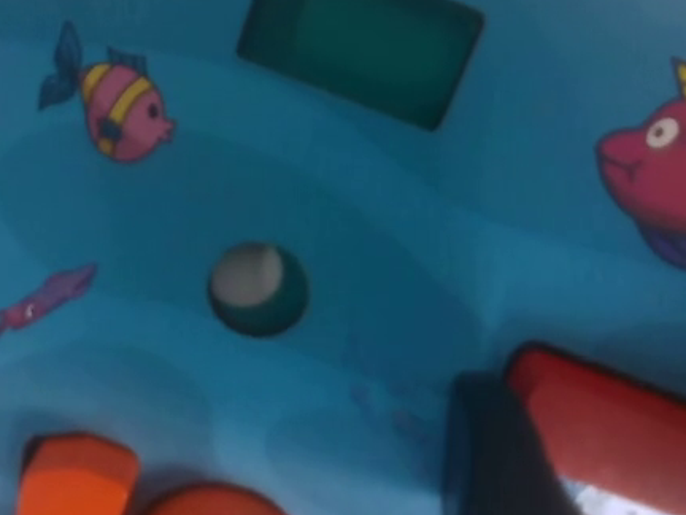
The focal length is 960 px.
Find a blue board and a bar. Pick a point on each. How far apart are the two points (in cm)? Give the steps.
Blue board: at (178, 193), depth: about 12.3 cm
Bar: at (645, 434), depth: about 12.2 cm
Difference in the image plane: about 6.7 cm
Depth difference = 12.3 - 12.2 = 0.1 cm
Straight-line distance = sqrt(difference in the image plane^2 + depth difference^2) = sqrt(6.7^2 + 0.1^2) = 6.7 cm
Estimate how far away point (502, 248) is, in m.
0.123
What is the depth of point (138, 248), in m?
0.126
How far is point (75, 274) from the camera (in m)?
0.128
